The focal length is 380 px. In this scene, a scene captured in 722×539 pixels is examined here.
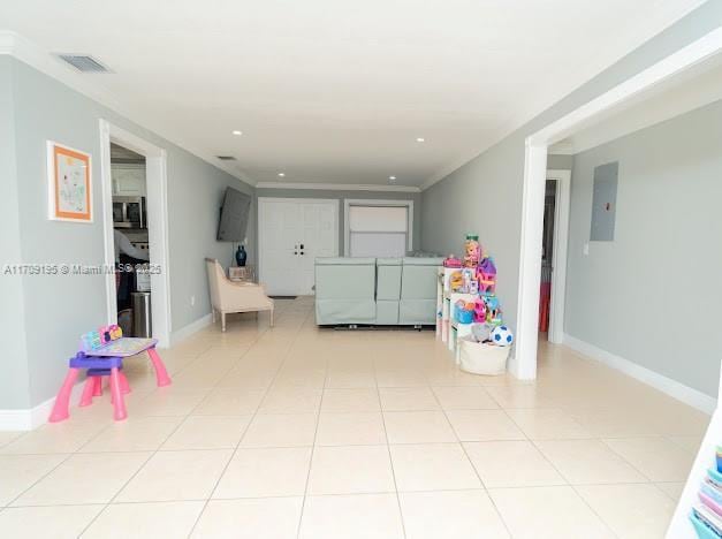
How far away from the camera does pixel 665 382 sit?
117 inches

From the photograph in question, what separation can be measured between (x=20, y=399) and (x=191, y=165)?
312 cm

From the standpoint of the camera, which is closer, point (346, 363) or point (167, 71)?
point (167, 71)

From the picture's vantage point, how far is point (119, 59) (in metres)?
2.43

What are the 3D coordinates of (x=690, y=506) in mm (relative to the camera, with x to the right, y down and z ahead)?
(1213, 871, 1411)

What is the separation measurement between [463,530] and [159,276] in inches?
143

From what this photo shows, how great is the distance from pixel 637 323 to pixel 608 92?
2.06 metres

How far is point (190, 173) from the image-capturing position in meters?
4.63

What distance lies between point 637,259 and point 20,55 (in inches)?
182

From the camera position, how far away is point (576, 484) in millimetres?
1824

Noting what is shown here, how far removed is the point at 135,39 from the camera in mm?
2195

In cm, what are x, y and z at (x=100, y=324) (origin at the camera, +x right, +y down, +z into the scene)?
(-201, 42, 296)

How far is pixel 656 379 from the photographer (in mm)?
3059

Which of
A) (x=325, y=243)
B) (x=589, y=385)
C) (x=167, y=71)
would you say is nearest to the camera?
(x=167, y=71)

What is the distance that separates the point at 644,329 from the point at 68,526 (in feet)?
13.0

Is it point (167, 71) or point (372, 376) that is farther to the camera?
point (372, 376)

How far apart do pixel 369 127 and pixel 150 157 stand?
2236 millimetres

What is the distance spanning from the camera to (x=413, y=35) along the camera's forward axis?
2113mm

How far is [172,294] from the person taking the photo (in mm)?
4176

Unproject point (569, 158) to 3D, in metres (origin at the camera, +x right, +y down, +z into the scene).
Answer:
(2.32, -1.23, 4.26)

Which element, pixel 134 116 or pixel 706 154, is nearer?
pixel 706 154

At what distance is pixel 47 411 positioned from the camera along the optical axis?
7.98 ft

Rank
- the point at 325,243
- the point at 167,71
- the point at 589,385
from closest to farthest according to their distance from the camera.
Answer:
the point at 167,71
the point at 589,385
the point at 325,243
